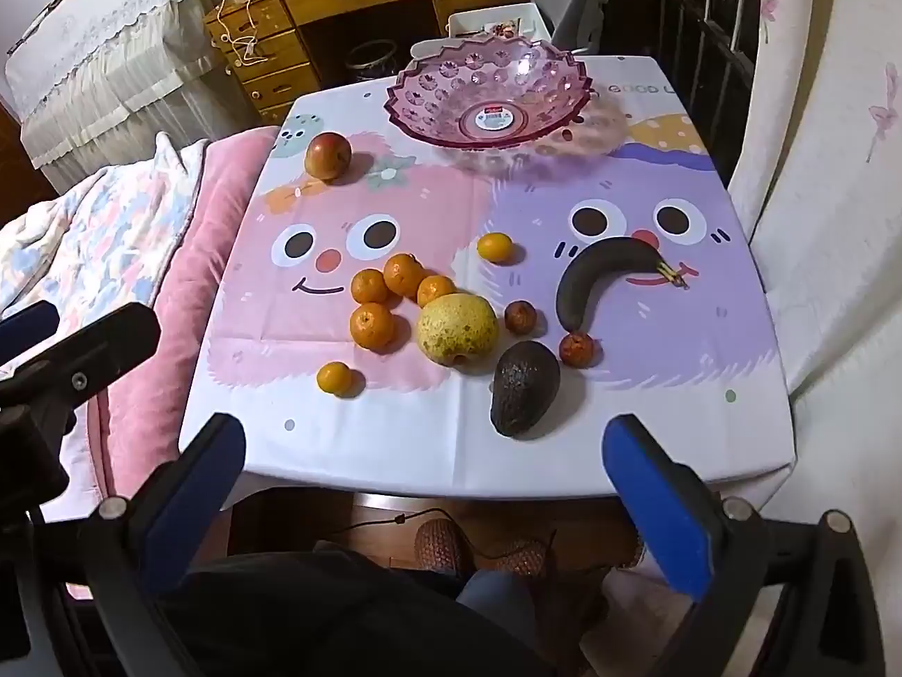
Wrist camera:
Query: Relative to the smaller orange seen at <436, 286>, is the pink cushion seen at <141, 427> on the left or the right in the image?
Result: left
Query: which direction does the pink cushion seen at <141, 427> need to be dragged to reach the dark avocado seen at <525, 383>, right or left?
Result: right
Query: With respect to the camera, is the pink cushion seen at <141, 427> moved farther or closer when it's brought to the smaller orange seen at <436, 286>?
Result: closer
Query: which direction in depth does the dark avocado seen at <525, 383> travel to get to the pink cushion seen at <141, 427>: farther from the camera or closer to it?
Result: farther
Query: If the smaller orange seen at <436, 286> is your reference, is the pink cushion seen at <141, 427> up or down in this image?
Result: down
